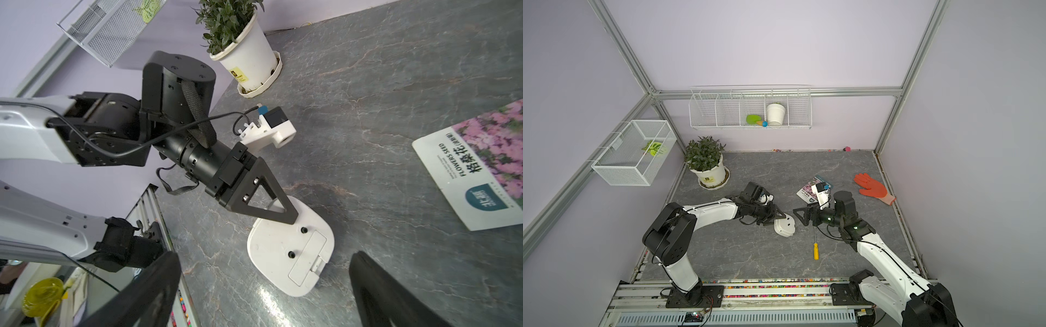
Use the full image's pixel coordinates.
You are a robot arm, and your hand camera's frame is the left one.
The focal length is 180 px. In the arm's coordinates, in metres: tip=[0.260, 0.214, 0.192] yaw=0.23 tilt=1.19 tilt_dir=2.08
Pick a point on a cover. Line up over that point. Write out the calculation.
Cover: pixel (307, 258)
Going straight down, the gripper lands at: (350, 288)
Error right in the picture ≈ -0.031 m
Error up in the picture ≈ 0.025 m
Picture right, in the arm's axes = (cos(yaw), sin(yaw)) = (cos(0.23), sin(0.23)) = (0.974, 0.228)
Picture up, in the arm's axes = (-sin(yaw), cos(yaw)) = (-0.228, 0.974)
Move = error right × picture right + error up × picture up = -0.031 × (0.974, 0.228) + 0.025 × (-0.228, 0.974) = (-0.036, 0.017) m
Target = tip + move = (0.260, 0.214) + (-0.036, 0.017) = (0.224, 0.231) m
Length of the move = √((-0.036)² + 0.017²) = 0.040 m
Lined up before the move (within 0.02 m)? 0.040 ≥ 0.02, so no
